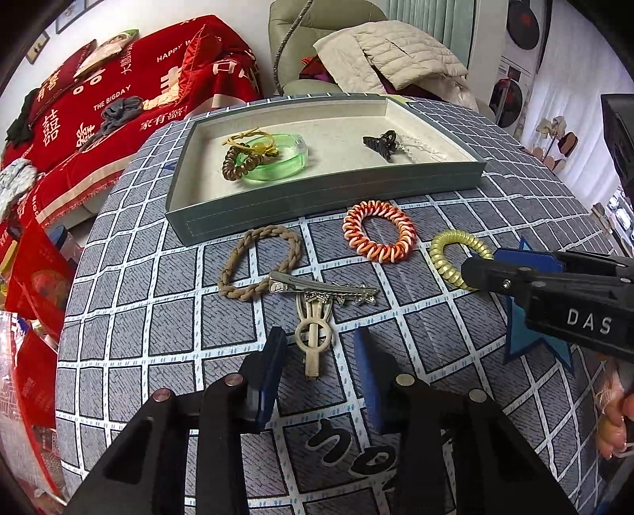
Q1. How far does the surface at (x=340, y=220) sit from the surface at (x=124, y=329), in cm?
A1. About 17.8 centimetres

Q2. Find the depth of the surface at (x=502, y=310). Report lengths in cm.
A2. About 13.4 centimetres

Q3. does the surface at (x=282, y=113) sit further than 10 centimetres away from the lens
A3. Yes

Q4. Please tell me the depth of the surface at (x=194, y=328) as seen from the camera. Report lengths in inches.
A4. About 5.1 inches

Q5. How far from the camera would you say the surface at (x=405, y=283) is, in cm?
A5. About 14.9 centimetres

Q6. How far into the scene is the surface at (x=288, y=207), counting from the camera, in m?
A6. About 0.170 metres

